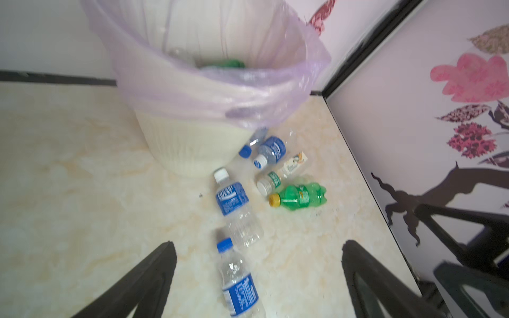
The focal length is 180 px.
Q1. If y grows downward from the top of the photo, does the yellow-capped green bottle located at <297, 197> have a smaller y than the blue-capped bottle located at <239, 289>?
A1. Yes.

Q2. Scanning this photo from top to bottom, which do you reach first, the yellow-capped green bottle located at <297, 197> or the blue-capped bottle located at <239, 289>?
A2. The yellow-capped green bottle.

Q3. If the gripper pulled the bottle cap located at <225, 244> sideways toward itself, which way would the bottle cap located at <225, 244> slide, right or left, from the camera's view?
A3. Right.

